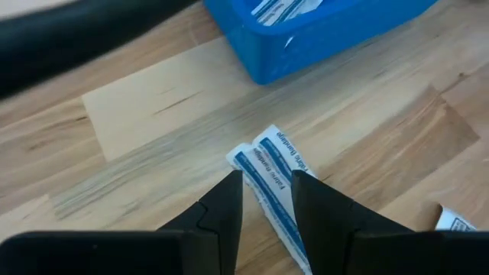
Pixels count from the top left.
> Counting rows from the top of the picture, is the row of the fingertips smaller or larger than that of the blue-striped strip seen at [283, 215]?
smaller
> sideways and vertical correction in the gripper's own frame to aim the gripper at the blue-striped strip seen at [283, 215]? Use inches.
right: 0.3 / down: 0.8
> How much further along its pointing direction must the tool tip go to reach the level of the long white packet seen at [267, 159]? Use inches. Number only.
0.9
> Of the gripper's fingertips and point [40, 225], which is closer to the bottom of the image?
point [40, 225]
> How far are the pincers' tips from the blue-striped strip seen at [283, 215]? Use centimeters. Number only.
2.3
